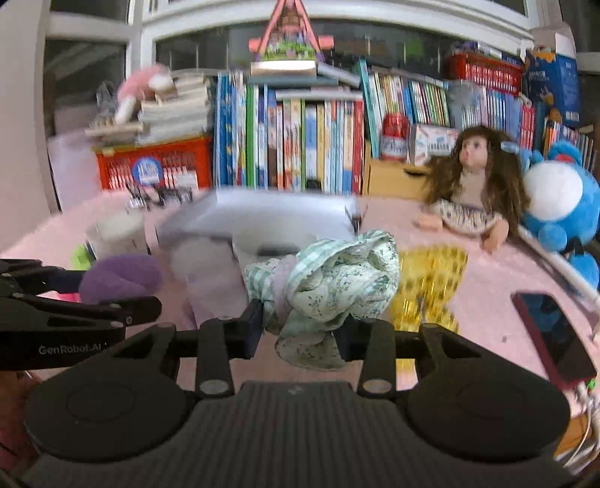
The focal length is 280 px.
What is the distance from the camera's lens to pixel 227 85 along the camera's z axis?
57.0 cm

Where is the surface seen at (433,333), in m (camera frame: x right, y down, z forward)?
(0.045, 0.031, 0.080)

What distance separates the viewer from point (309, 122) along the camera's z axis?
0.640 meters

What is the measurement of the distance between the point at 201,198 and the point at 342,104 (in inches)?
15.15

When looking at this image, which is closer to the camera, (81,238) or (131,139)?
(81,238)

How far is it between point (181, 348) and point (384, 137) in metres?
0.631

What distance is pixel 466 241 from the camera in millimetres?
432

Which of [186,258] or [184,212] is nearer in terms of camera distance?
[186,258]

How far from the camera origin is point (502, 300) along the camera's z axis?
0.289 metres

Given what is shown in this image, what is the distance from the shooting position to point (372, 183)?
637mm

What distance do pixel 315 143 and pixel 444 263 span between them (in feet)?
1.759

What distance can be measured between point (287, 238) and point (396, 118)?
461 mm

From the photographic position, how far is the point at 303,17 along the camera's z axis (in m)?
0.558

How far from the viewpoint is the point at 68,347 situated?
8.4 cm

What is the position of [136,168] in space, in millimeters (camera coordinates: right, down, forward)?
(-438, -192, 661)

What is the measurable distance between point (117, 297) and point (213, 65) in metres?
0.950

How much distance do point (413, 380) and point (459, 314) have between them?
12.0 cm

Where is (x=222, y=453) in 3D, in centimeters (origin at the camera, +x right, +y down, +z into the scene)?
(-1.3, 3.7, 3.6)

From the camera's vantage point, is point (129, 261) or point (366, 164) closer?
point (129, 261)

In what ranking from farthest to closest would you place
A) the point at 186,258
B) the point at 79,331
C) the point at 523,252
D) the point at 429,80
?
1. the point at 429,80
2. the point at 523,252
3. the point at 186,258
4. the point at 79,331

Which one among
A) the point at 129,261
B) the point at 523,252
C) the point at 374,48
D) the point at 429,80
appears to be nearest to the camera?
the point at 129,261

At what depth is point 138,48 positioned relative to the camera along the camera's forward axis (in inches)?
27.67

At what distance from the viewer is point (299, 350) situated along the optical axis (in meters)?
0.124
